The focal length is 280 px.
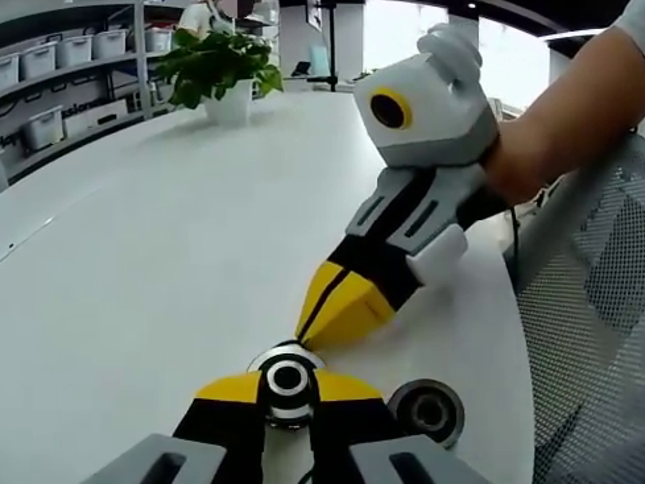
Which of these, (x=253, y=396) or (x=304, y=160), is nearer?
(x=253, y=396)

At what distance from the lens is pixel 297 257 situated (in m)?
0.229

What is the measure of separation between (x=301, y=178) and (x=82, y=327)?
310 millimetres

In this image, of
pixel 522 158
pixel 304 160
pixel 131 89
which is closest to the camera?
pixel 522 158

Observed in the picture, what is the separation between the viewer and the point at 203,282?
19.9cm

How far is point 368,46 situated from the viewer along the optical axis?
433.8 centimetres

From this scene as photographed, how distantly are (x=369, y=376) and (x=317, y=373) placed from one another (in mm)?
52

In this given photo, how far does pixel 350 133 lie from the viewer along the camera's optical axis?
60.3 centimetres

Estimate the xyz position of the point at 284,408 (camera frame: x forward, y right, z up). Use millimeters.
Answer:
(110, -16, -75)

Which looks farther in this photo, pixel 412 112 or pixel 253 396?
pixel 412 112

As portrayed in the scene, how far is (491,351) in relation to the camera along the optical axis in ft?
0.510

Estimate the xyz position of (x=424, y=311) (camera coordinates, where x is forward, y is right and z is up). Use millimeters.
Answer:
(186, 73, -49)

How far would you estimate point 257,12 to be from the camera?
10.144ft

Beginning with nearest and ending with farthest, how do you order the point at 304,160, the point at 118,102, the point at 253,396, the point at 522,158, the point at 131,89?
the point at 253,396
the point at 522,158
the point at 304,160
the point at 118,102
the point at 131,89

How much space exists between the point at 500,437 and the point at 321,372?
11.8cm

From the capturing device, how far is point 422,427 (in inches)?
3.98

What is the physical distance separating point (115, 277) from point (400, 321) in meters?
0.234

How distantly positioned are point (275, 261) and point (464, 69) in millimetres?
193

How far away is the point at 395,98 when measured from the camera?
5.15 inches

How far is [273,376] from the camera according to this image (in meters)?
0.119

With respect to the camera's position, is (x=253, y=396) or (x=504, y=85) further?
(x=504, y=85)

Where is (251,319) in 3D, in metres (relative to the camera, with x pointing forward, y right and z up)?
(0.174, -0.046, -0.051)

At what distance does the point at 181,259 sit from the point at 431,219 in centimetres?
19.8
